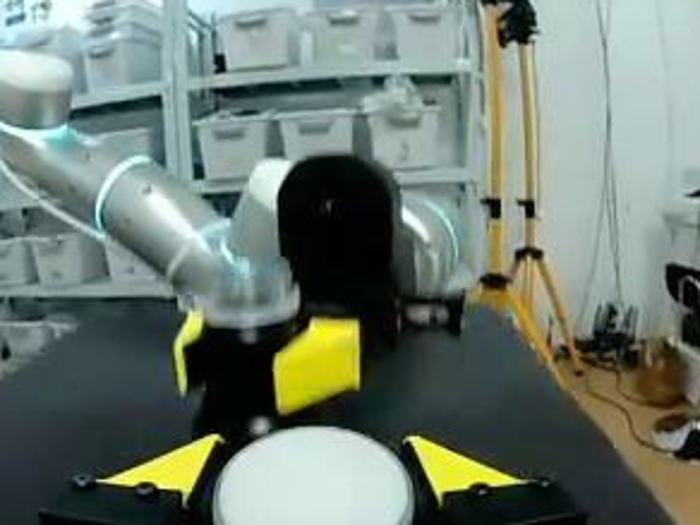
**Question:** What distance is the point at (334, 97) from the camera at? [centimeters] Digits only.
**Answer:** 222.2

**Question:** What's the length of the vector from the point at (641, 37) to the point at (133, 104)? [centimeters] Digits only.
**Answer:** 253.8

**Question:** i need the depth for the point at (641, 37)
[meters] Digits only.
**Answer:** 2.161

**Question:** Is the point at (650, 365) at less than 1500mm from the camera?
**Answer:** no

